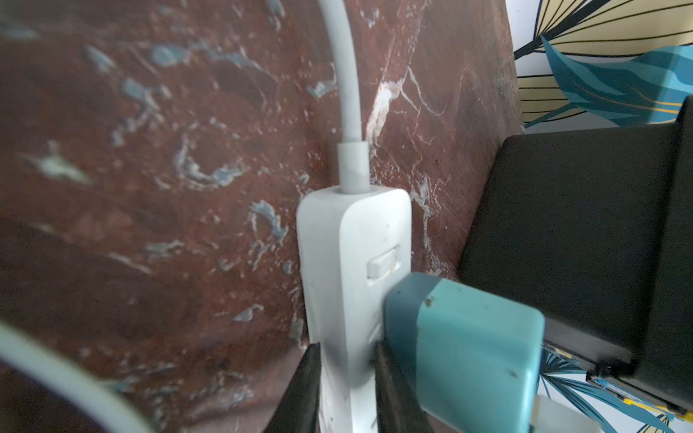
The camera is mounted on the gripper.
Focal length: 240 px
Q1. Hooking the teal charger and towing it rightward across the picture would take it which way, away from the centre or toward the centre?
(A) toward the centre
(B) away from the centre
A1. (B)

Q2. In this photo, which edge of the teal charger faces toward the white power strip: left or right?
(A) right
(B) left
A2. (B)

